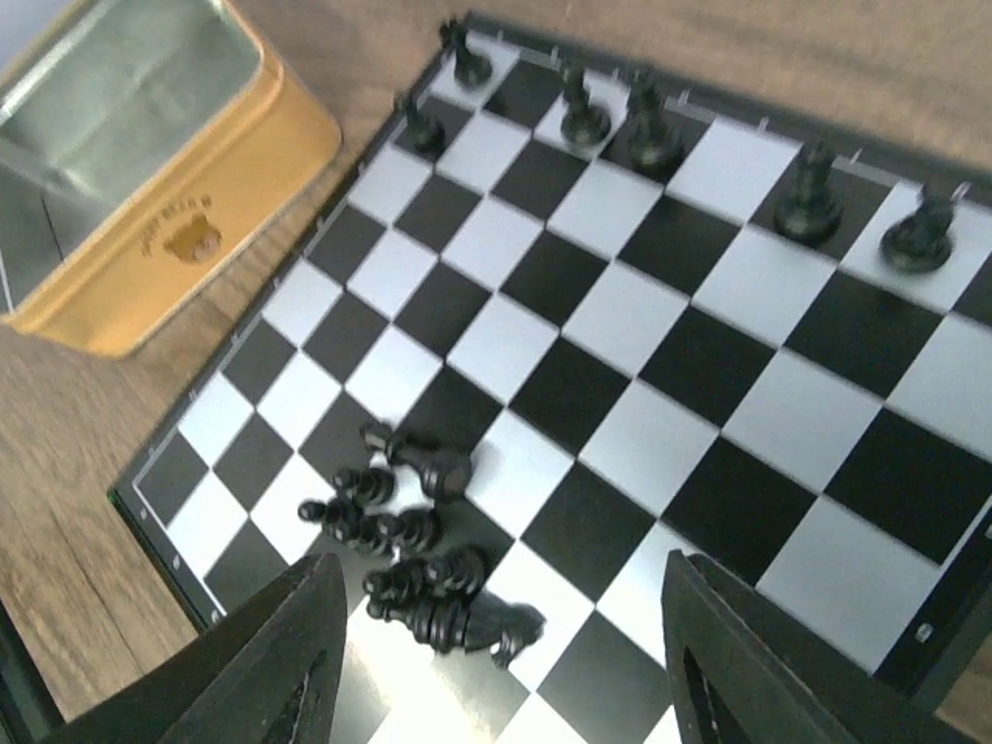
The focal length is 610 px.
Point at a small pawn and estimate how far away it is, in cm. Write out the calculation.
Position in the image: (425, 130)
Edges: (409, 96), (434, 149)
Apparent size = sqrt((434 - 409)**2 + (149 - 96)**2) = 59 px
True size ~ 2.4 cm
Distance from the camera = focal length * true size / apparent size = 610 * 2.4 / 59 = 24.8 cm
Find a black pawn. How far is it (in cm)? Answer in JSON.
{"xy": [808, 213], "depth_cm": 18.4}
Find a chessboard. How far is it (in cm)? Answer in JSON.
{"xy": [662, 375], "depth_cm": 19.4}
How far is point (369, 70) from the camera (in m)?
0.32
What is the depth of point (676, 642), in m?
0.09
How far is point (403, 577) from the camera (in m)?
0.20
